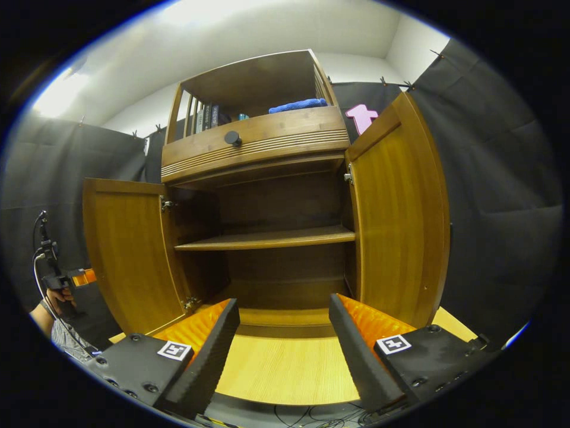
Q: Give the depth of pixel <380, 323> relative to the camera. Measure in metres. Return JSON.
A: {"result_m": 0.088}
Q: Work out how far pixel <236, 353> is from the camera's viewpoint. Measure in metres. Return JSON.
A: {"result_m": 0.389}
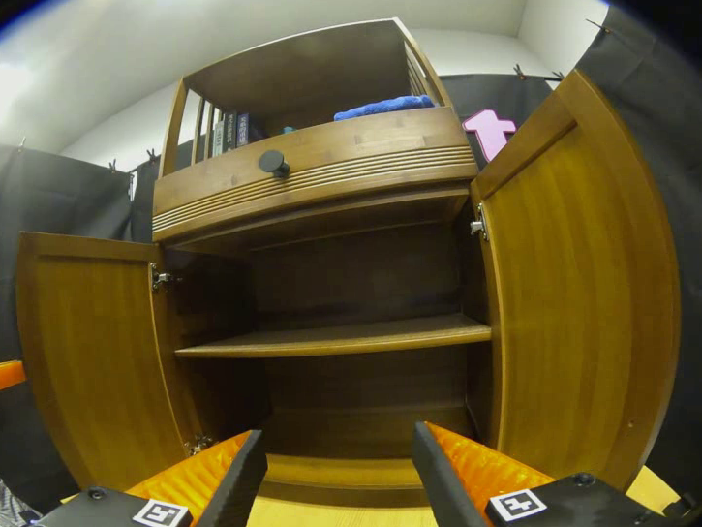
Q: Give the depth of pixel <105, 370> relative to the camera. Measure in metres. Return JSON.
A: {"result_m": 0.350}
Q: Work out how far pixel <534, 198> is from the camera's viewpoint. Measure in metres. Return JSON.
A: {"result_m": 0.233}
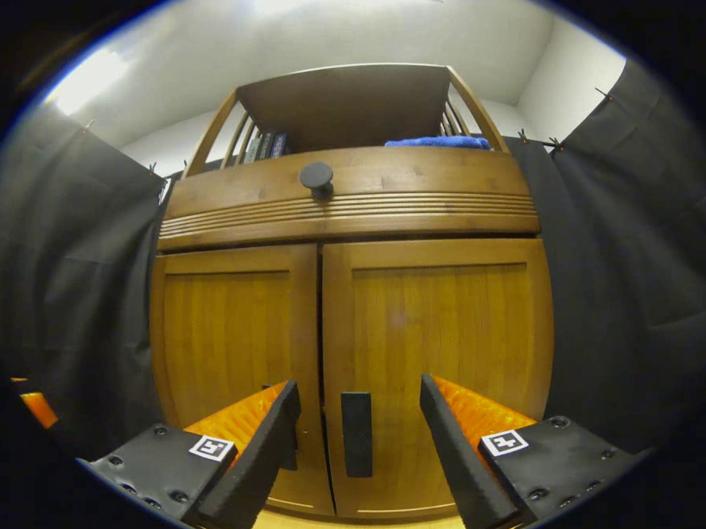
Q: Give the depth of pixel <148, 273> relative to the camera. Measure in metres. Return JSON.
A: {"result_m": 0.764}
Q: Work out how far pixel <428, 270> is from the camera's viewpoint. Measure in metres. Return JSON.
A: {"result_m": 0.267}
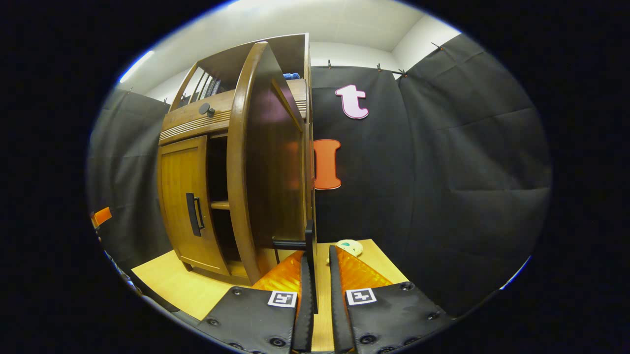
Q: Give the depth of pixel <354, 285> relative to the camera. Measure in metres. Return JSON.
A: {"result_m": 0.069}
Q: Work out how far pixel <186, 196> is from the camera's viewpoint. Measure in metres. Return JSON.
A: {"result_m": 0.320}
